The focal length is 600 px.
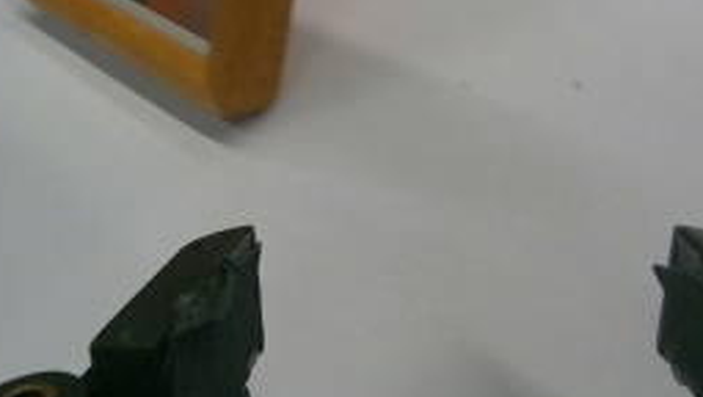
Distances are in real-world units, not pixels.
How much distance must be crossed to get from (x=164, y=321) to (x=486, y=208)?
110mm

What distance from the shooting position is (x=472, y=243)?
0.516 feet

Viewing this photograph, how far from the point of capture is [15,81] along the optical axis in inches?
8.70

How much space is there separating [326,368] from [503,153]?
0.083 m

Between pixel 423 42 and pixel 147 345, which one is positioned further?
pixel 423 42

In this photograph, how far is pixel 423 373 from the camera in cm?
13.6

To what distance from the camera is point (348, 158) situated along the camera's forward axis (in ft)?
0.594

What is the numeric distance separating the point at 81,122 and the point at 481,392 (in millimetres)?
152

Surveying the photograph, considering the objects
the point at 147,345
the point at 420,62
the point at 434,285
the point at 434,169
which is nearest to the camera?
the point at 147,345

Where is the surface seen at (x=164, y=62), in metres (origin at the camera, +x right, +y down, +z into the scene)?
(-0.056, -0.041, 0.191)

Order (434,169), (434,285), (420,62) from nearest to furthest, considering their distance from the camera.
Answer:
(434,285) → (434,169) → (420,62)

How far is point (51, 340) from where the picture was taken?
153 millimetres

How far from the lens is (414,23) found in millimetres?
220

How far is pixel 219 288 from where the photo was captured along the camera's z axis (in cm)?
8.4

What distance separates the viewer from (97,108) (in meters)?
0.207

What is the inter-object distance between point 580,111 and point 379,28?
0.079 m

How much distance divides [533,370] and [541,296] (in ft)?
0.066

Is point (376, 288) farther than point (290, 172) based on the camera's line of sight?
No

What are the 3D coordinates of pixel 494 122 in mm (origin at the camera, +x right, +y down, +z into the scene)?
(45, -24, 185)

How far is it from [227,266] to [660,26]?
0.190 metres

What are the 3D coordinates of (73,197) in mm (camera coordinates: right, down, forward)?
(-80, 0, 183)

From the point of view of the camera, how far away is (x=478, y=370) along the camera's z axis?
13.5 centimetres

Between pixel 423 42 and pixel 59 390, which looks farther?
pixel 423 42
